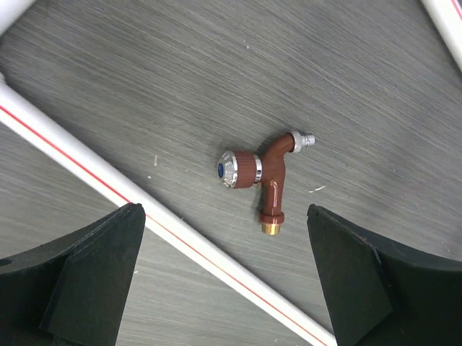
In the approach direction, what's the distance between the fingertips and the copper faucet at (272,171), in cm?
~10.3 cm.
In this picture, the copper faucet at (272,171) is left of the gripper or right?
Right.
